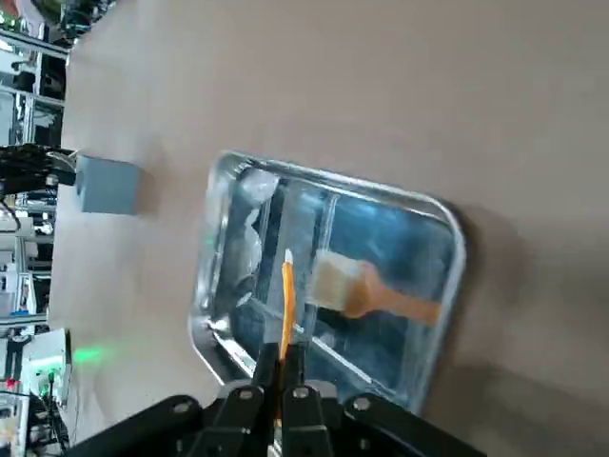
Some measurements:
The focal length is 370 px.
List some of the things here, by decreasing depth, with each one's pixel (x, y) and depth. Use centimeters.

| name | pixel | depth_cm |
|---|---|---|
| gray box | [102, 185] | 61.4 |
| metal tray | [257, 208] | 33.6 |
| wooden paint brush | [354, 288] | 24.1 |

